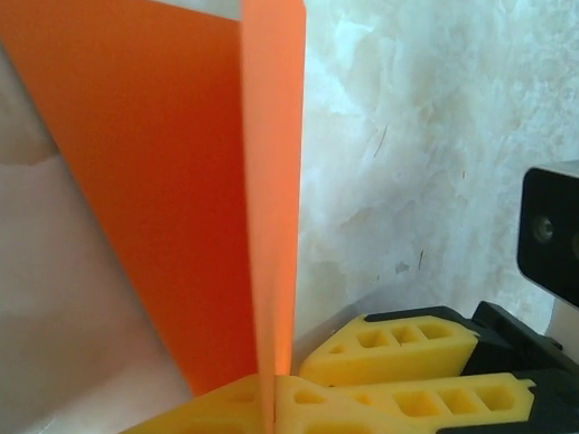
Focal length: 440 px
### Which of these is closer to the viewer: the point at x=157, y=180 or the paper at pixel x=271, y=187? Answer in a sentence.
The point at x=157, y=180 is nearer.

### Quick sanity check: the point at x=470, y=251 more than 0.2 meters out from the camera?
Yes.

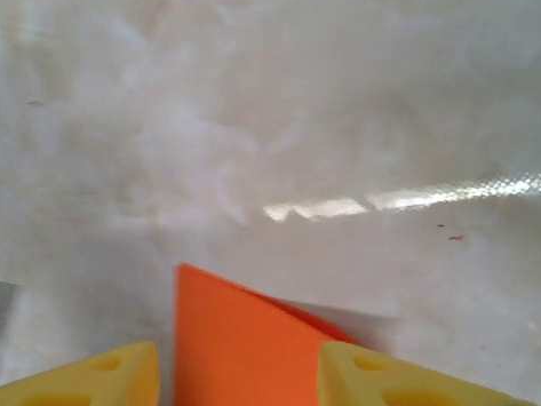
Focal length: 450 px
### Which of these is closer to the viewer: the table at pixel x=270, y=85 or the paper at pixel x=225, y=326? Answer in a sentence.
The table is nearer.

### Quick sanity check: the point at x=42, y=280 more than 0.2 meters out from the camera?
Yes.

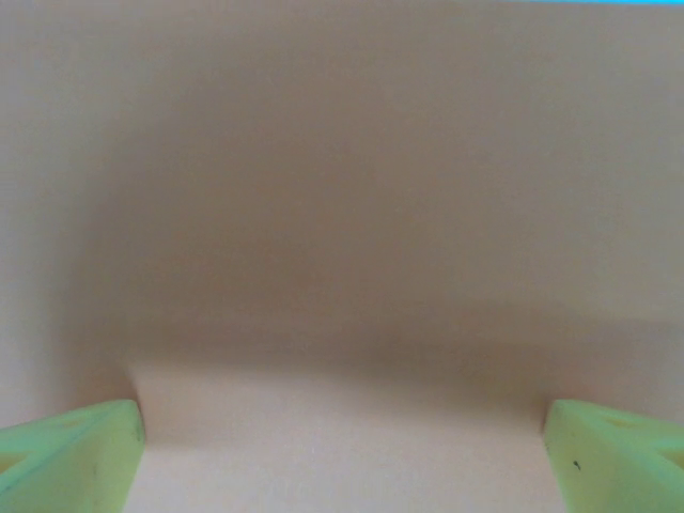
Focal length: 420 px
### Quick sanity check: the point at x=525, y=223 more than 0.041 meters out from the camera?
Yes.

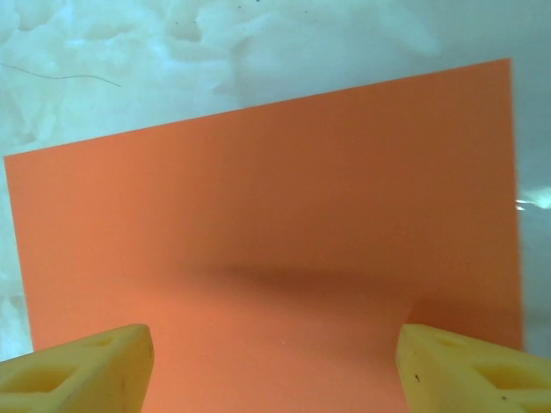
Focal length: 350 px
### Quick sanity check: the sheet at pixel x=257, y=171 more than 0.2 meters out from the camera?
No.

